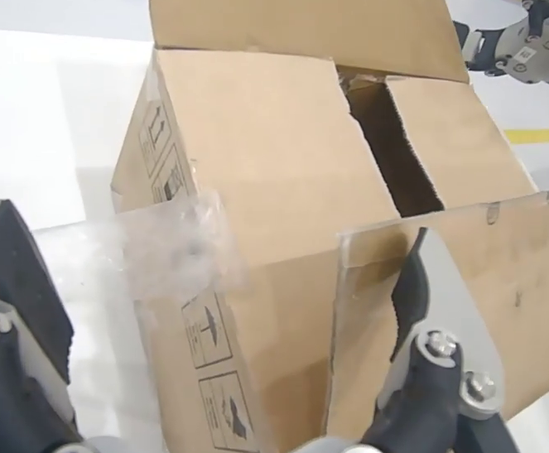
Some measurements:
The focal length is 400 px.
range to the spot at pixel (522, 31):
369 millimeters
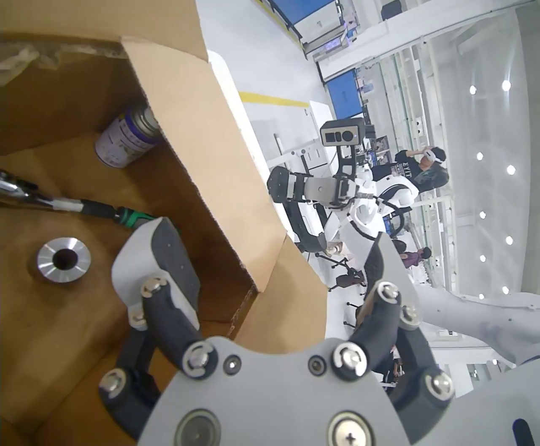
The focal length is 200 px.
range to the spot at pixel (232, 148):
218 millimeters
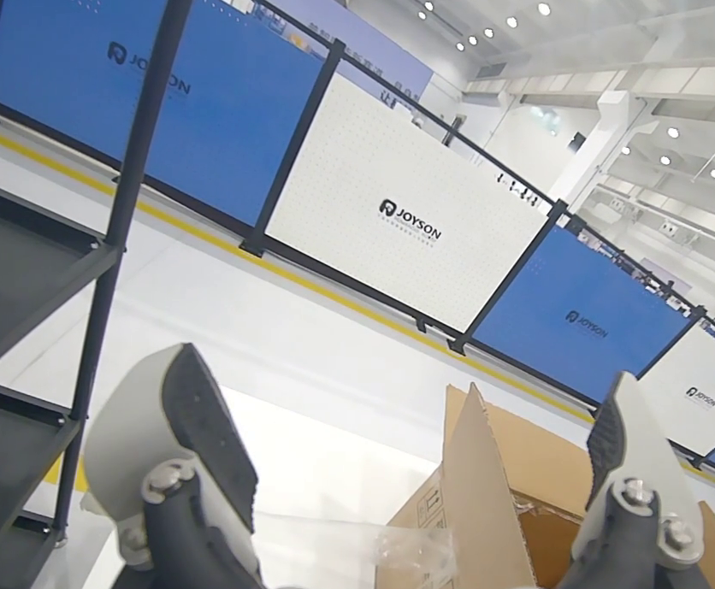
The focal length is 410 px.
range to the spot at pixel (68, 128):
2360 millimeters
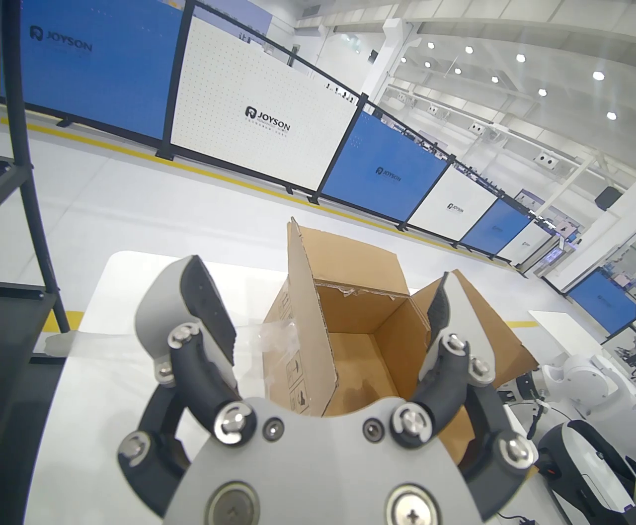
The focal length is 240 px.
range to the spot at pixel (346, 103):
2146 millimeters
